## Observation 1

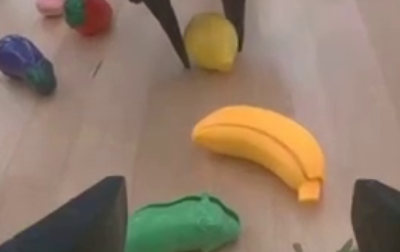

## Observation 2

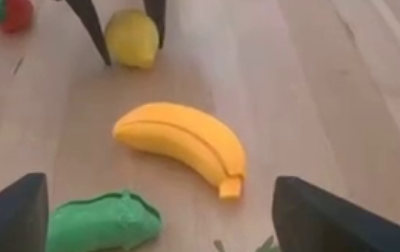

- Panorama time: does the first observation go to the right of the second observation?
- no
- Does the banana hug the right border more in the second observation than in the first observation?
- no
